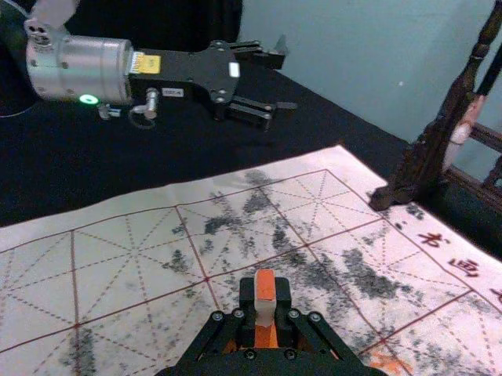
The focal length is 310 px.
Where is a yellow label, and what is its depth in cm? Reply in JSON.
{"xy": [147, 64], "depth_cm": 26.8}
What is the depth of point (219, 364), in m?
0.096
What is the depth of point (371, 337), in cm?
22.1
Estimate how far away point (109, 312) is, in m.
0.228
